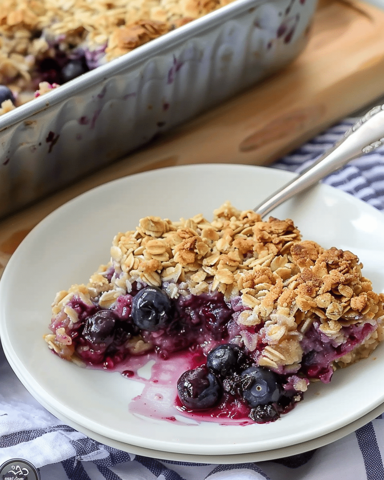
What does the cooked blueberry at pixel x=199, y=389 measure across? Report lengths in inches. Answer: 0.7
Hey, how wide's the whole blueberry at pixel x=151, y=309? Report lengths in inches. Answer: 0.6
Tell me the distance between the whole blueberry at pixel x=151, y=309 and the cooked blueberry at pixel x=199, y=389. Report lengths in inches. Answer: 1.5
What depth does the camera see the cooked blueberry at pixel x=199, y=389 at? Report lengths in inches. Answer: 14.1
